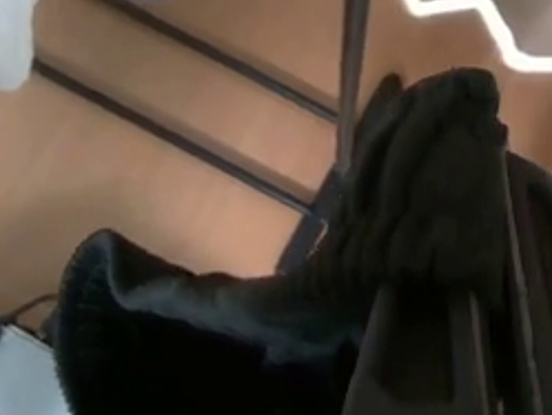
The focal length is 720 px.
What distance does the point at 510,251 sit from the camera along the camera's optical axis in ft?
0.360

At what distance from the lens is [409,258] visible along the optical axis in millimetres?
107

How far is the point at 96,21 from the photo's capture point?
1.262 m

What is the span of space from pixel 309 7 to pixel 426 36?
0.690 ft

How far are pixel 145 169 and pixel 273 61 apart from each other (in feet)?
0.913

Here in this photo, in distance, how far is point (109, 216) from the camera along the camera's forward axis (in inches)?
47.51

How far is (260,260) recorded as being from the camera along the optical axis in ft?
3.872

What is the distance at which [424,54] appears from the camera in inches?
46.71

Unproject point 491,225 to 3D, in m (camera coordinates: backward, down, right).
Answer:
(-0.109, 0.003, 0.034)

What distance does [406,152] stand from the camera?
12.0cm

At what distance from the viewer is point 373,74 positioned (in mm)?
1192

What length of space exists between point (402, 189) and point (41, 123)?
1.195m

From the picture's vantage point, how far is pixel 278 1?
4.093 feet

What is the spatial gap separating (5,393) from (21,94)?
0.522 m

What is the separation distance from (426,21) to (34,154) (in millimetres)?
678

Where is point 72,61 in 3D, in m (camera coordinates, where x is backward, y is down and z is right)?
(-1.253, -0.241, -0.323)

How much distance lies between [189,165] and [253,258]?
186mm

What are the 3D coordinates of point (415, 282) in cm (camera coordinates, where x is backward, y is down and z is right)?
(-10.6, 1.1, 2.1)
